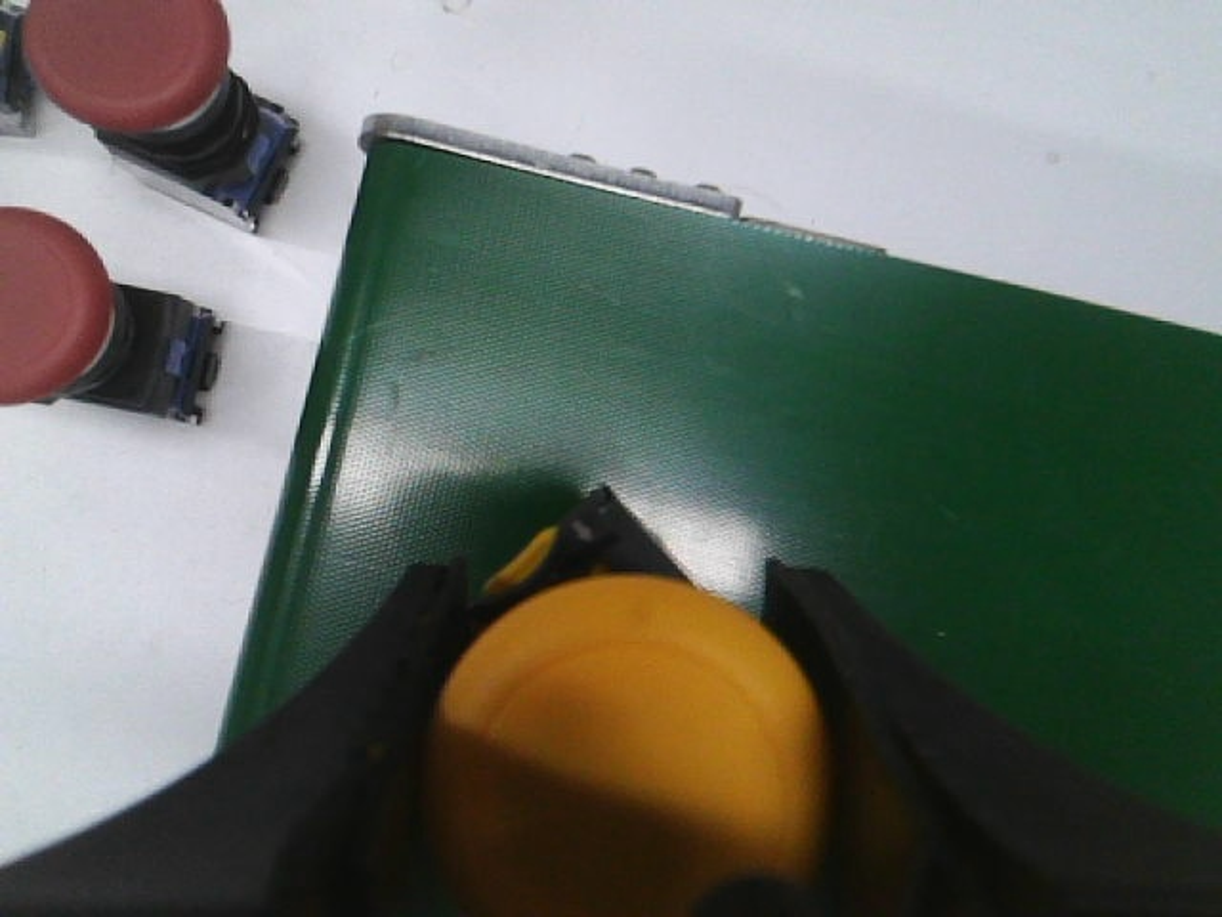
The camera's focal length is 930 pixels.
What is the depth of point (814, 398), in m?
0.20
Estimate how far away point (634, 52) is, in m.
0.28
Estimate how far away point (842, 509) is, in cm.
19.4
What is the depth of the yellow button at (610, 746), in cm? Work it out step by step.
True span ≈ 4.1 cm
Edges: (430, 746), (825, 746)
Span in the image = 825 − 430 = 395 px
Distance from the camera = focal length × true span / span in the image = 930 × 4.1 / 395 = 9.7 cm
